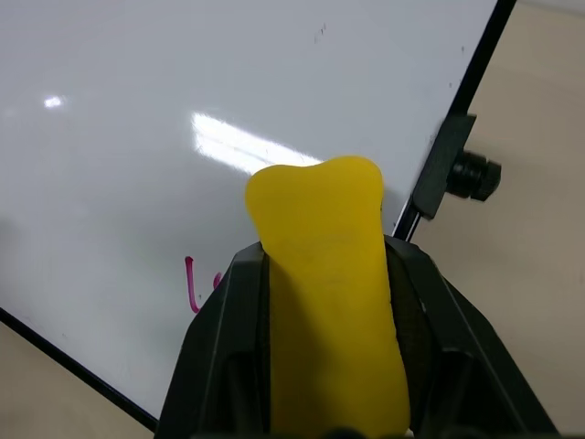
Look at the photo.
Is it the case that the eraser at (320,238) is closer to the camera than pixel (315,120)? yep
Is it the case that pixel (366,360) is closer to the camera than the black knob at (475,174)? yep
Is it the case that pixel (363,341) is closer to the camera than pixel (122,360)? yep
Is it the case that pixel (370,102) is closer to the camera than pixel (316,326)? nope
